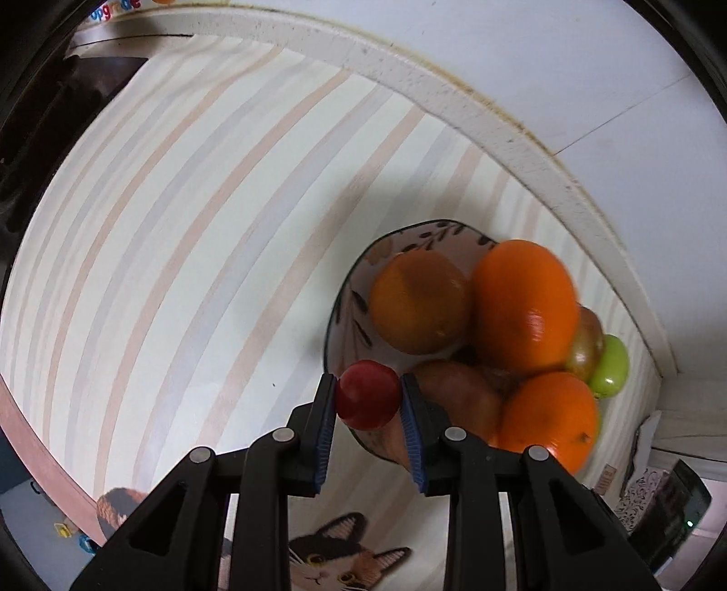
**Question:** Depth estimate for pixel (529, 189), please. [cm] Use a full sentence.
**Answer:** The distance between the lens and pixel (529, 189) is 22.4 cm.

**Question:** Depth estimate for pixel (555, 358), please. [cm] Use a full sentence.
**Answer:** The distance between the lens and pixel (555, 358) is 12.0 cm.

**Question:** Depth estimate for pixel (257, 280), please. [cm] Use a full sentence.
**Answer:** The distance between the lens and pixel (257, 280) is 16.4 cm.

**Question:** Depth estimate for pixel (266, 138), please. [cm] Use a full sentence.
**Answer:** The distance between the lens and pixel (266, 138) is 17.0 cm.

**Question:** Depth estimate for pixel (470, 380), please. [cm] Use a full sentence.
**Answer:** The distance between the lens and pixel (470, 380) is 12.1 cm.

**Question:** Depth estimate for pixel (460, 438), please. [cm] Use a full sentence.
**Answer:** The distance between the lens and pixel (460, 438) is 7.2 cm.

